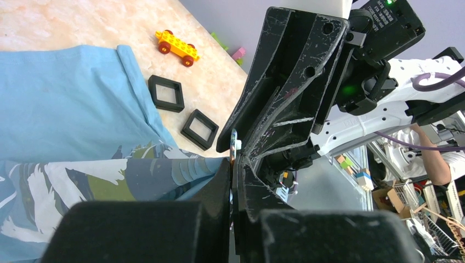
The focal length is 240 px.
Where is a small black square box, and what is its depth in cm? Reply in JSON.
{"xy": [156, 80], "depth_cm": 50.7}
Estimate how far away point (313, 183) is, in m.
0.76
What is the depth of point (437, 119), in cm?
44.1
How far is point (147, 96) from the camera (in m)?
0.47
